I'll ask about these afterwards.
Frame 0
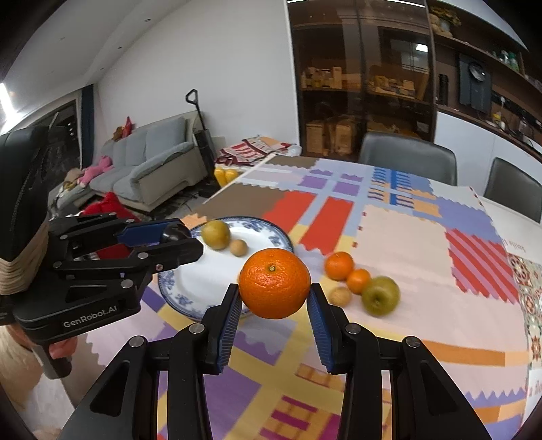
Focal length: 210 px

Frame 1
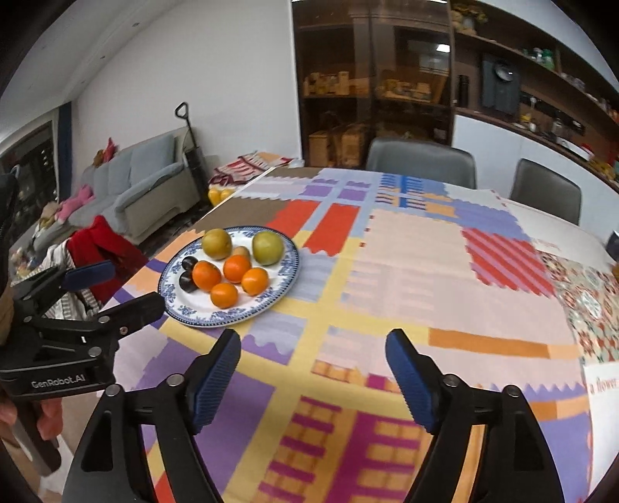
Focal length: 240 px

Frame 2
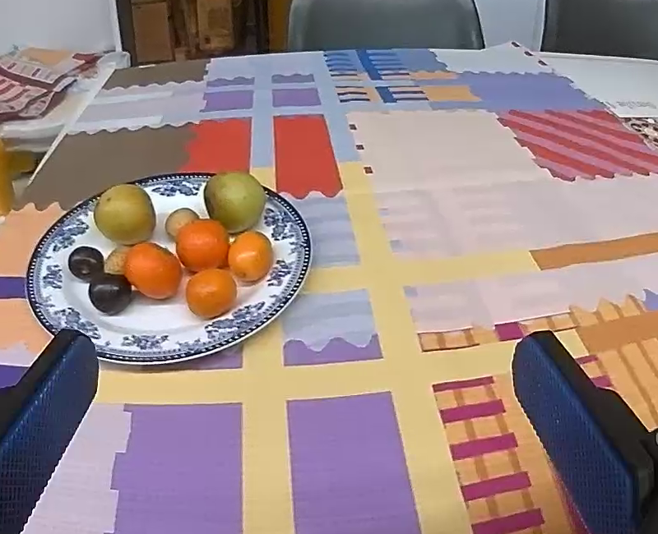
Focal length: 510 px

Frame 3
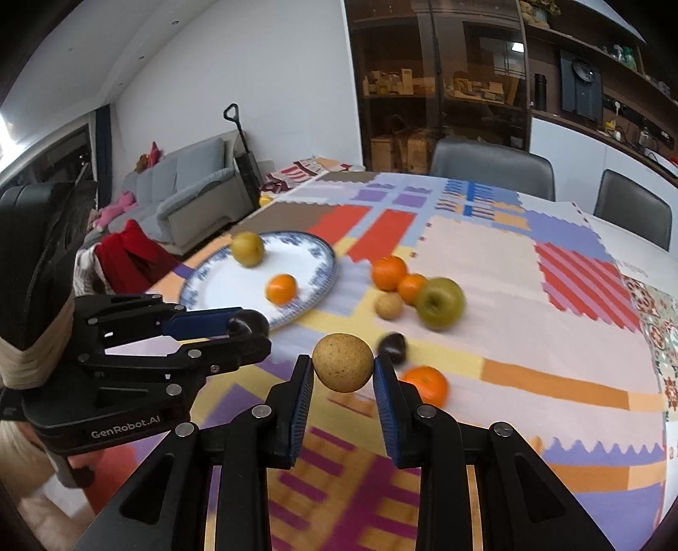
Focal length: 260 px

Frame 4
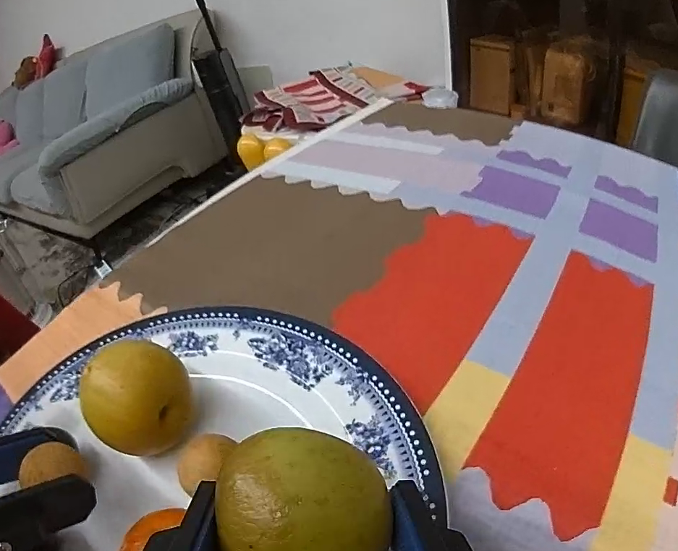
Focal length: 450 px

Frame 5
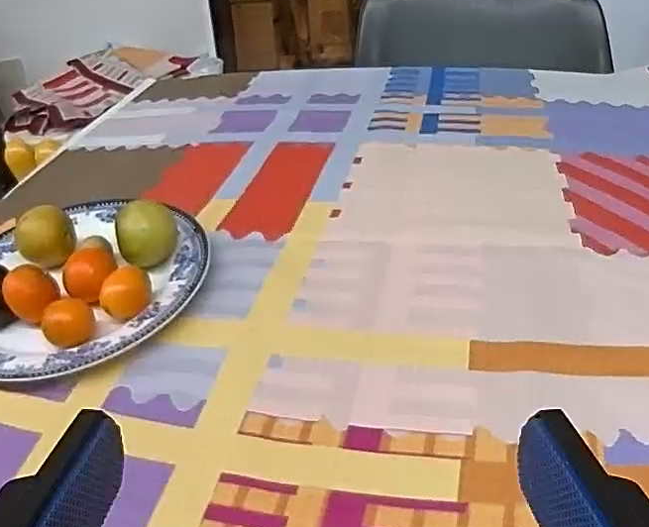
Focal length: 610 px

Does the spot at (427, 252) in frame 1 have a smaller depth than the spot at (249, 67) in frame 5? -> Yes.
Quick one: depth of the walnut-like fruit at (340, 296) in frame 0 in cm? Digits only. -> 23.2
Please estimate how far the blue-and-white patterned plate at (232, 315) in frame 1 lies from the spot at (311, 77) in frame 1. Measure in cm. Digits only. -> 143.5
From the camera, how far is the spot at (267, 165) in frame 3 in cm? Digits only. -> 191.7
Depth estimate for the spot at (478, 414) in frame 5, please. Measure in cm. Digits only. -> 30.4
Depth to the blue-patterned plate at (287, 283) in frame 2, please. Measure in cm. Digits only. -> 34.3
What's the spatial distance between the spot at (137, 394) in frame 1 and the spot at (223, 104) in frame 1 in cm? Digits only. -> 206.7
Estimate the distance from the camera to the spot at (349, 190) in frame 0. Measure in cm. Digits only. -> 47.4
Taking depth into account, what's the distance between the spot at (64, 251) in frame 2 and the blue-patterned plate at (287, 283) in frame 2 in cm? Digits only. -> 18.4
